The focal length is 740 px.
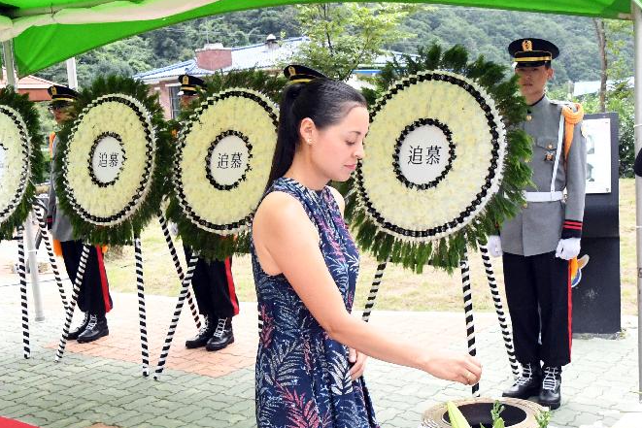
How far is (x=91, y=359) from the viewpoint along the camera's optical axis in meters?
5.20

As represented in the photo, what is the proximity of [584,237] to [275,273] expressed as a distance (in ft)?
12.0

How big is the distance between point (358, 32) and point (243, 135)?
11.0m

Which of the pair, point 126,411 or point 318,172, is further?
point 126,411

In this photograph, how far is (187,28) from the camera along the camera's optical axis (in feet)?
112

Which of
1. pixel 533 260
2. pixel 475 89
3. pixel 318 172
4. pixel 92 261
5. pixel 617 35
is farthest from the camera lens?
pixel 617 35

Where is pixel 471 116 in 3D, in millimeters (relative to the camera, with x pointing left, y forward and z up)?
(-641, 3138, 413)

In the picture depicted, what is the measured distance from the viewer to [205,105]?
4.27 m

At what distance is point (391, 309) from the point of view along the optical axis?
7104 millimetres

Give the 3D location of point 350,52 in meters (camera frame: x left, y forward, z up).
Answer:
(-0.55, 13.92, 3.01)

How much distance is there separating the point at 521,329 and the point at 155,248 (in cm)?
898

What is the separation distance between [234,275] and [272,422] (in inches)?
289

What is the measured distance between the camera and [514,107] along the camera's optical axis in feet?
10.2

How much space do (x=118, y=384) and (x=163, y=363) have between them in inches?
11.9

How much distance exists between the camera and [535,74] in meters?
3.64

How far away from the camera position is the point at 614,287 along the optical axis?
488cm

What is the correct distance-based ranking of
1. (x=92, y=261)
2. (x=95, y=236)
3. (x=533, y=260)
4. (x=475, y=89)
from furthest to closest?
1. (x=92, y=261)
2. (x=95, y=236)
3. (x=533, y=260)
4. (x=475, y=89)

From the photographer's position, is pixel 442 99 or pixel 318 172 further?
pixel 442 99

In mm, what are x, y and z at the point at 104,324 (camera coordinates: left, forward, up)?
(1692, 5826, -867)

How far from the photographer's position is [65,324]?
200 inches

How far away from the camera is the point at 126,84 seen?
4.64 metres

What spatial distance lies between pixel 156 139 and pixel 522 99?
226cm
